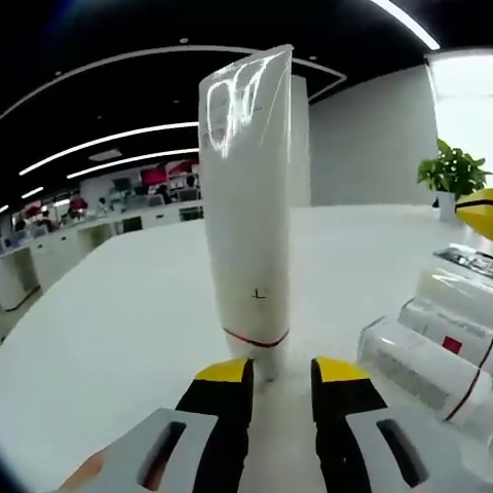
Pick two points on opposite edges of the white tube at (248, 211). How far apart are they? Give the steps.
Physical span ≈ 4.0 cm
Edge pixels: (204, 211), (288, 212)
Span in the image = sqrt((288 - 204)^2 + (212 - 211)^2) = 84 px
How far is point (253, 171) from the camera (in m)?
0.087
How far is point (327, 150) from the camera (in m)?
3.390
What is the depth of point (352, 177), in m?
3.039
